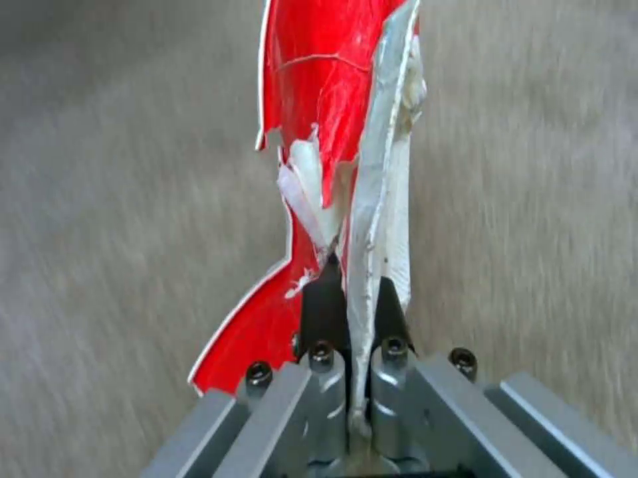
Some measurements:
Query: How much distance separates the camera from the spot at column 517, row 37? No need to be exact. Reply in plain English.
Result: In camera coordinates, the spot at column 517, row 37 has a depth of 27 centimeters.
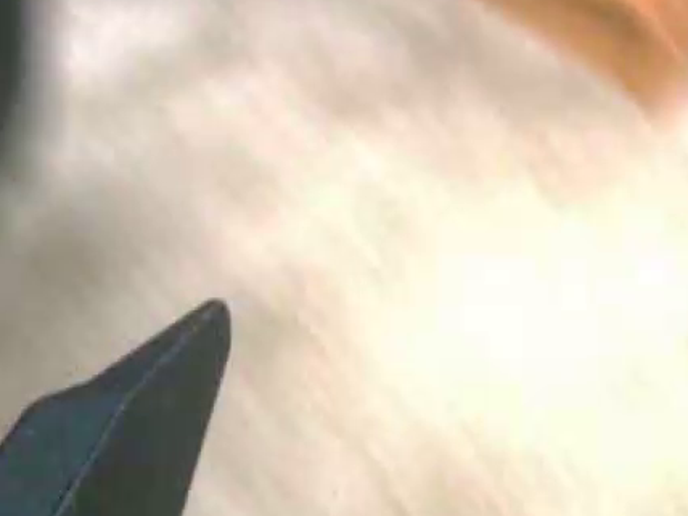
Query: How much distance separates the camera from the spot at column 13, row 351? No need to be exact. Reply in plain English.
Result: In camera coordinates, the spot at column 13, row 351 has a depth of 50 centimeters.
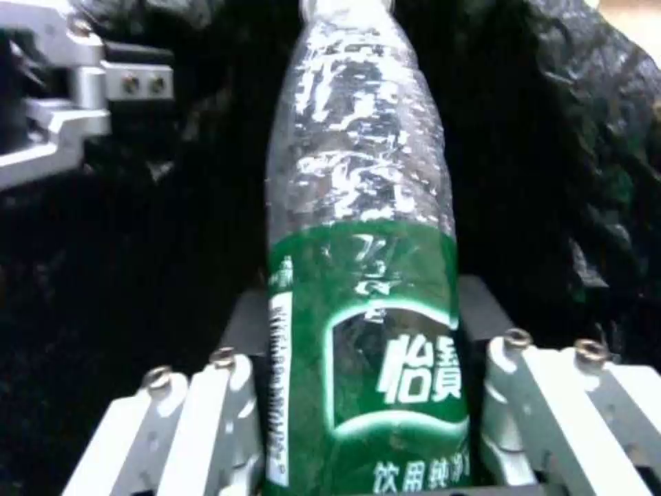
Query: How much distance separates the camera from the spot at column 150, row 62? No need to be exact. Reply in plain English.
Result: In camera coordinates, the spot at column 150, row 62 has a depth of 16 centimeters.
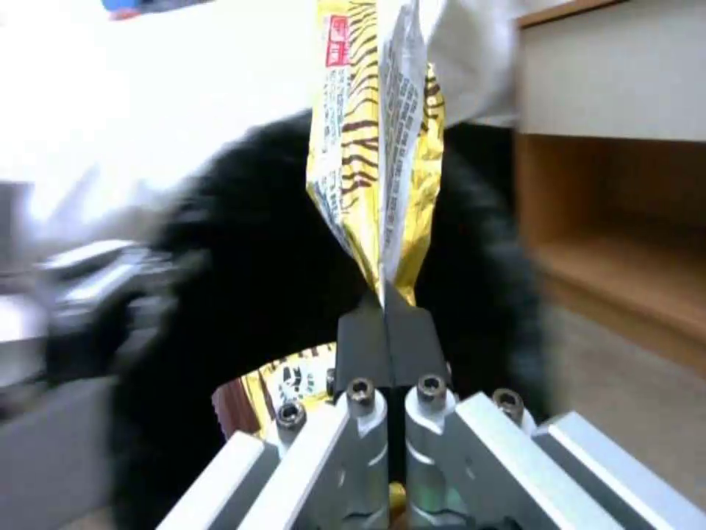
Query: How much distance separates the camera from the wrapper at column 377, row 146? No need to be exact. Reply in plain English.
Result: In camera coordinates, the wrapper at column 377, row 146 has a depth of 13 centimeters.
